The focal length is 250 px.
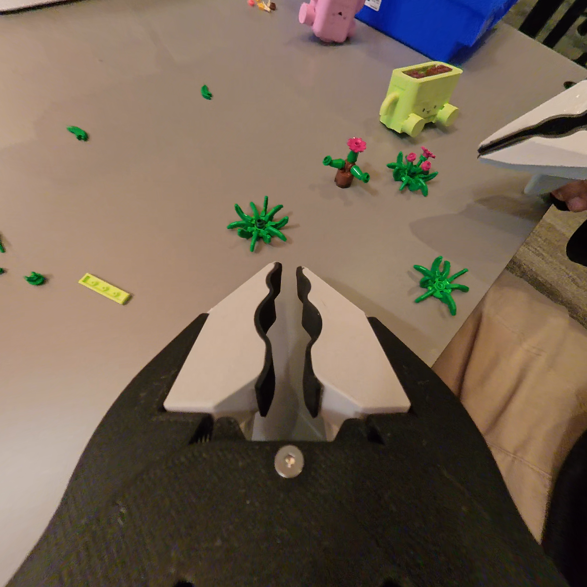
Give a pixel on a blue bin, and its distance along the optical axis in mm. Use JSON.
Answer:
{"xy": [444, 25], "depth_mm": 293}

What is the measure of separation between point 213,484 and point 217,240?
0.537ft

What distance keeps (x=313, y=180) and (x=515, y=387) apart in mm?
253

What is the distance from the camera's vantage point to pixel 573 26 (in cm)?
210.2

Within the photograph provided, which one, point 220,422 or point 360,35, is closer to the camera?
point 220,422

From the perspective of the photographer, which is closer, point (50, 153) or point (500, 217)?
point (50, 153)

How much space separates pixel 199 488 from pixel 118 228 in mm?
192

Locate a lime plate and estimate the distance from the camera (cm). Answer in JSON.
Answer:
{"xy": [105, 288], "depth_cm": 15.8}

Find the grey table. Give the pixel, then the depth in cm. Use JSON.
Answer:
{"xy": [159, 178], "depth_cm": 20.0}

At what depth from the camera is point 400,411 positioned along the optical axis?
64 millimetres

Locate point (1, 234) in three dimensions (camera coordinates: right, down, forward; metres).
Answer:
(-0.197, -0.040, 0.166)

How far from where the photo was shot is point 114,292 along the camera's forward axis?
158 millimetres

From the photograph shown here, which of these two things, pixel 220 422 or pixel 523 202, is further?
pixel 523 202

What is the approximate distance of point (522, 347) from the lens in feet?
0.748

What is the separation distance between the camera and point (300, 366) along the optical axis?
158 mm

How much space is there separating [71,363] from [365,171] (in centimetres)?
26.7

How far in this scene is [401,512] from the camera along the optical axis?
0.043 m

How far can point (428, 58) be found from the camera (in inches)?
12.85

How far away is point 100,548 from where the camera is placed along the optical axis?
1.56 inches

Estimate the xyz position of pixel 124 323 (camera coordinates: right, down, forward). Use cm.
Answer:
(-10.6, 1.9, 15.5)
